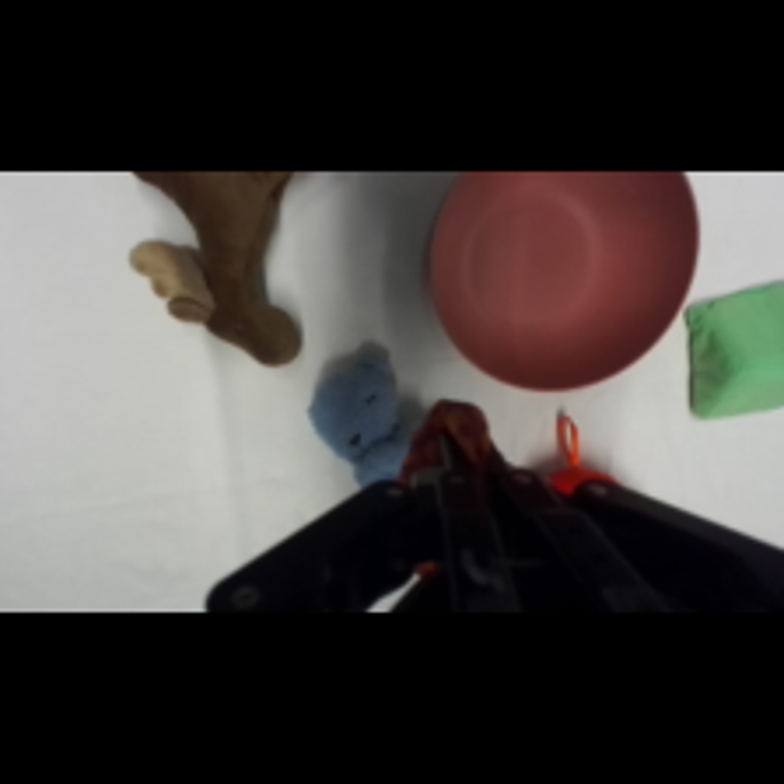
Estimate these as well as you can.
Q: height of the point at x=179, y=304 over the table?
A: Its height is 2.5 in.
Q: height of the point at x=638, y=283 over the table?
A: Its height is 0.9 in.
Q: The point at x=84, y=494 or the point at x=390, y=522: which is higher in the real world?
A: The point at x=390, y=522 is higher.
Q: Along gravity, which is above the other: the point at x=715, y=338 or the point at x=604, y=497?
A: The point at x=604, y=497 is higher.
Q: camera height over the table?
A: It's 13.6 in up.
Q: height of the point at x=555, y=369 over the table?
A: Its height is 1.5 in.
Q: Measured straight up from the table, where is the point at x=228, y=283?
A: Its height is 1.8 in.
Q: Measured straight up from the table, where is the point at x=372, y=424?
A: It's 1.9 in up.
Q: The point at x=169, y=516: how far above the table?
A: Its height is 0.0 in.
